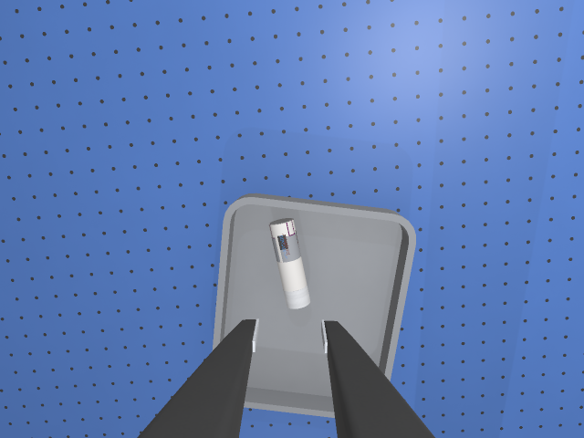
Please tell me the depth of the battery at pixel (289, 263) as seen from the camera.

270 mm

Estimate how far from the lens the tray at pixel (338, 287) is.

293 mm

Next: the surface at (13, 272) or the surface at (296, 2), which is closer to the camera?

the surface at (296, 2)

Along the viewing direction, how far away is the surface at (382, 72)?

264 mm

